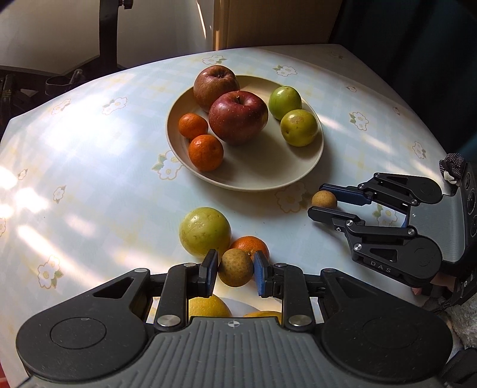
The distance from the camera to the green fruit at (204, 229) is seventeen centimetres.
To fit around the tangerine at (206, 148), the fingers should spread three centimetres.
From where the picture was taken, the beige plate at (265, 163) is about twenty-four centimetres away.
